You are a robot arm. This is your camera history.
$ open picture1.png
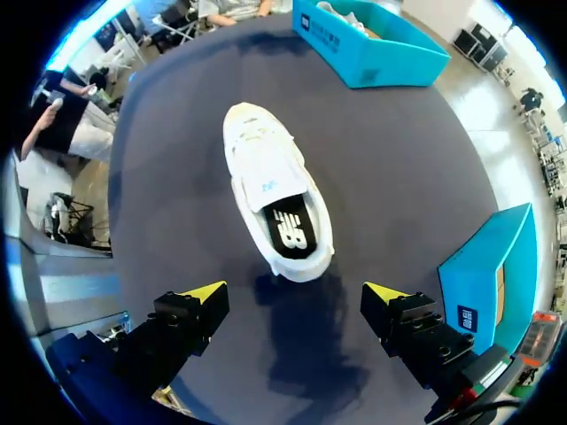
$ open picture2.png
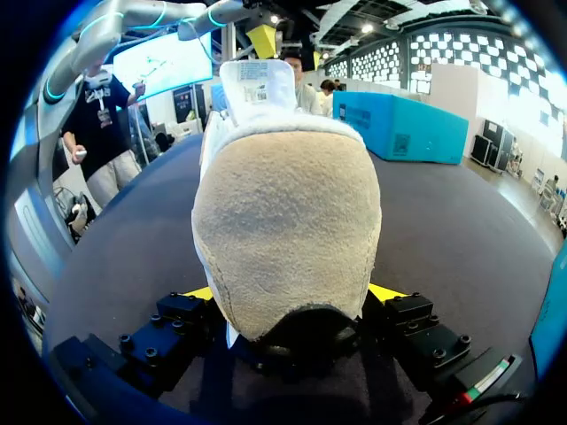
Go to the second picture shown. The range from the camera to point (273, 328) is 6 centimeters.
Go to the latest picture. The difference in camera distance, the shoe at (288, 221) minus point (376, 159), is -29 centimeters.
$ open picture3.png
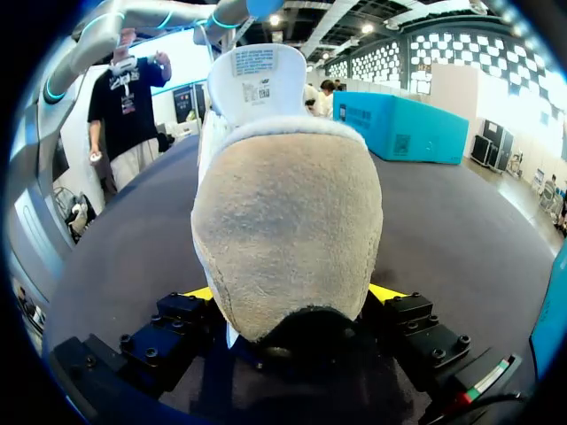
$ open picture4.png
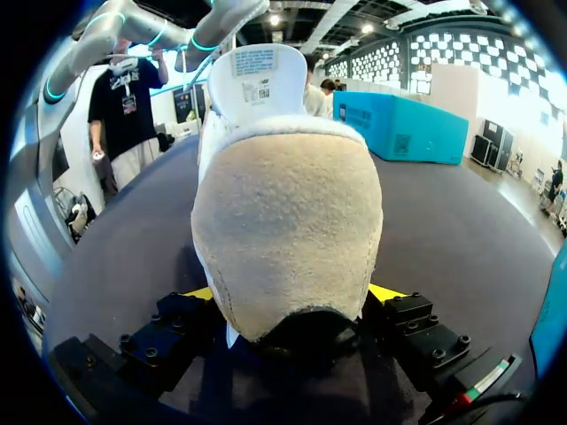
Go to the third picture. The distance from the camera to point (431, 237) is 17 centimeters.
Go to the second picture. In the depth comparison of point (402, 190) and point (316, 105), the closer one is point (402, 190).
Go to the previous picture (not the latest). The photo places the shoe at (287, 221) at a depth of 5 centimeters.
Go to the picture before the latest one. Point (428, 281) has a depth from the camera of 13 centimeters.
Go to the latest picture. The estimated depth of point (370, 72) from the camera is 482 centimeters.
